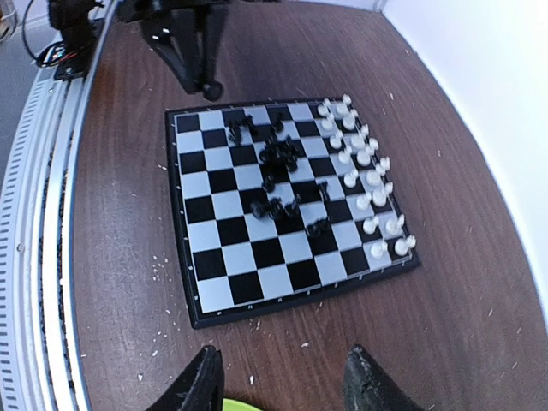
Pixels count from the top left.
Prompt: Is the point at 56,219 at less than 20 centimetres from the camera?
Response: No

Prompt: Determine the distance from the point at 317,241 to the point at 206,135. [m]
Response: 0.190 metres

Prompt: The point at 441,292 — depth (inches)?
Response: 13.4 inches

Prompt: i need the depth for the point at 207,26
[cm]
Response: 20.9 centimetres

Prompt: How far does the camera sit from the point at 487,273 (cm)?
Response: 36.6 centimetres

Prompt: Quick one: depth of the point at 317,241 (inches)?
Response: 12.7 inches

